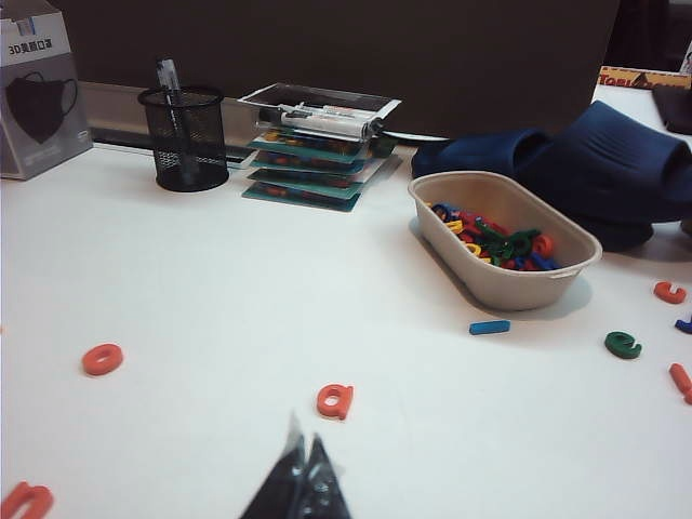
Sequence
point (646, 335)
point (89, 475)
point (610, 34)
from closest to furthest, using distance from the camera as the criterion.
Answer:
point (89, 475) → point (646, 335) → point (610, 34)

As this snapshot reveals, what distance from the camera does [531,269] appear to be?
425 millimetres

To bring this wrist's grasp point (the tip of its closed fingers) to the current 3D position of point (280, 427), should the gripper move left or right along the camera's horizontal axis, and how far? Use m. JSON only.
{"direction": "left", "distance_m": 0.034}

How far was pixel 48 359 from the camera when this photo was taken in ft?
1.103

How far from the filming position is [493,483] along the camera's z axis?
0.883ft

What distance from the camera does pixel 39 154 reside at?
592 millimetres

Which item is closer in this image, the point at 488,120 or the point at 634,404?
the point at 634,404

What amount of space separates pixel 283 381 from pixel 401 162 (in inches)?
16.38

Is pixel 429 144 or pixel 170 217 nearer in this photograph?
pixel 170 217

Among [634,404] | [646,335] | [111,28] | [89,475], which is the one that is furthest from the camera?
[111,28]

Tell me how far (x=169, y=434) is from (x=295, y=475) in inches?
9.31

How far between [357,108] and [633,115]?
578 mm

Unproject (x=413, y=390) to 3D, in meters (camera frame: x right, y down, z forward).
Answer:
(0.040, 0.087, 0.323)

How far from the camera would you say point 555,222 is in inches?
17.30

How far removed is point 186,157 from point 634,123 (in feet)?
1.523

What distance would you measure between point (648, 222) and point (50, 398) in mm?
492

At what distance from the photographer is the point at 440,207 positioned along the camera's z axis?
49.8 centimetres

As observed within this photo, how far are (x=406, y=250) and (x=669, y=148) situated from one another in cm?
25.9

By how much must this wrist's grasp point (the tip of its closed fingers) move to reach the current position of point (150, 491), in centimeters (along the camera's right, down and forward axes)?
(-9.6, 8.5, 16.2)

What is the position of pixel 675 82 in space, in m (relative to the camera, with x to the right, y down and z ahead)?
(0.697, -0.378, 1.062)

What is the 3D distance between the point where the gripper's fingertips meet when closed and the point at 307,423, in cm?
21.3

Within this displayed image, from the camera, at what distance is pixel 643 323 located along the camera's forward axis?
39.1 centimetres

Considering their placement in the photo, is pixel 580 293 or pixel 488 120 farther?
pixel 488 120

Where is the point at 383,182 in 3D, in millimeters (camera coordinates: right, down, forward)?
(39, -94, 609)

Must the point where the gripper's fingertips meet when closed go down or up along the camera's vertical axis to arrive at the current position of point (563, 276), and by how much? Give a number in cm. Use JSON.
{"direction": "up", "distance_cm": 2.4}

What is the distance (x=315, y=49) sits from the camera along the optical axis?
0.665 metres

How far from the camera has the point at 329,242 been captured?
1.583 ft
